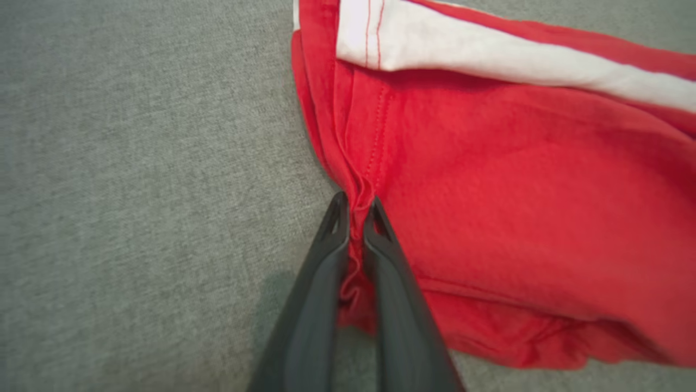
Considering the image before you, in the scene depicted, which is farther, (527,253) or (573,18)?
(573,18)

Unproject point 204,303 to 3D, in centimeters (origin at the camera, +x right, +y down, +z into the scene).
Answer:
(-4.3, 3.5, 7.9)

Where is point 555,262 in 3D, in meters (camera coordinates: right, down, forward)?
(0.074, 0.026, 0.091)

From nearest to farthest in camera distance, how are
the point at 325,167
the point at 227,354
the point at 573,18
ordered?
1. the point at 227,354
2. the point at 325,167
3. the point at 573,18

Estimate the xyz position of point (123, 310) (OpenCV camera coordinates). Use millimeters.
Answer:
(-67, 36, 76)

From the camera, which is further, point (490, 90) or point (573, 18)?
point (573, 18)

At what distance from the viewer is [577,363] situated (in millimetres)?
85

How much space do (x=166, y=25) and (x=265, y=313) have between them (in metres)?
0.13

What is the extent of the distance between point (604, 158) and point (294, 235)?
13.7 centimetres

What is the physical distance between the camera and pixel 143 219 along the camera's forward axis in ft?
0.28

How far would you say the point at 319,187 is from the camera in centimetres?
9.5

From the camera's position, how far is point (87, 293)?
2.99 inches

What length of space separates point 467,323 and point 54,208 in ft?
0.46

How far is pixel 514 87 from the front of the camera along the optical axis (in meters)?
0.12

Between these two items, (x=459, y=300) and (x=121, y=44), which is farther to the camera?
(x=121, y=44)

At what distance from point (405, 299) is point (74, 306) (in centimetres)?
9.7

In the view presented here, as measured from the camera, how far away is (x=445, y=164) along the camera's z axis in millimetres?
102

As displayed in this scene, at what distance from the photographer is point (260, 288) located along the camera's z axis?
8.2 cm

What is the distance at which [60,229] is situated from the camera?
8.1 cm

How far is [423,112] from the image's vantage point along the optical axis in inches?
4.34

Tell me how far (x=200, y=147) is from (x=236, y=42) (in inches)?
2.06

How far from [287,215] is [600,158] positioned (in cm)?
13.6

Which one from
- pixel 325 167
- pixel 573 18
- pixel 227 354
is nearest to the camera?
pixel 227 354
